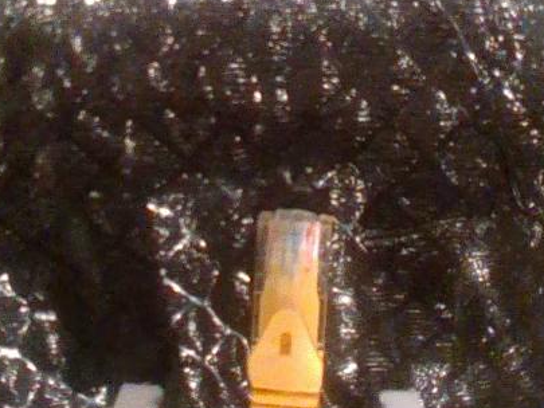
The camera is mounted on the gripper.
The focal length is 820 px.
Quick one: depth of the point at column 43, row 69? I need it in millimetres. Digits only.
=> 120
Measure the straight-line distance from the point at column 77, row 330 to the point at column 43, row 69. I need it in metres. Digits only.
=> 0.044
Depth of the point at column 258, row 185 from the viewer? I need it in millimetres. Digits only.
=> 131
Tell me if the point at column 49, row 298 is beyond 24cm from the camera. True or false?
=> False.
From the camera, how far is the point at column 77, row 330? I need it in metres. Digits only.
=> 0.136
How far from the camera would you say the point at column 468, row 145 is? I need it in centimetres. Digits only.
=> 13.4
